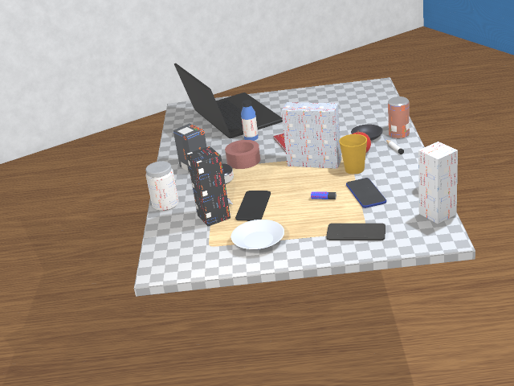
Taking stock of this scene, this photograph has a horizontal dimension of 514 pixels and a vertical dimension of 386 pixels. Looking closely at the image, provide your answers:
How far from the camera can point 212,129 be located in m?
2.69

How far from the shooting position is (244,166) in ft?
7.87

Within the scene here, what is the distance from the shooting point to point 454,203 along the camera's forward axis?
2.02m

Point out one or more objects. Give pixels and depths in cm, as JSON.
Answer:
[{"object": "box", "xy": [312, 134], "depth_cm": 230.1}]

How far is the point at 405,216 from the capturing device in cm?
206.2

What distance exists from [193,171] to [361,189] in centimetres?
48.8

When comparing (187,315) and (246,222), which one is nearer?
(246,222)

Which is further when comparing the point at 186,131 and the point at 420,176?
the point at 186,131

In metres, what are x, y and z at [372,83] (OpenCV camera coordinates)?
(0.433, -0.412, 2.877)

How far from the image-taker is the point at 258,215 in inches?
84.19

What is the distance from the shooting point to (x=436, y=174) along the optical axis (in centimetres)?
194.4

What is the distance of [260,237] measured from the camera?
6.713 ft

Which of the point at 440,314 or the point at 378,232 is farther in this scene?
the point at 440,314

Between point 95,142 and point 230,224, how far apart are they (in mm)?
2728

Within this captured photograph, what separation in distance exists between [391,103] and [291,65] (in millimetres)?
3003

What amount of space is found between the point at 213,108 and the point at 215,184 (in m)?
0.55

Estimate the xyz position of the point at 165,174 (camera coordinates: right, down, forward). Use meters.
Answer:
(-0.261, -0.051, 2.179)

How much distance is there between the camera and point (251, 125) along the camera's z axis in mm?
2540
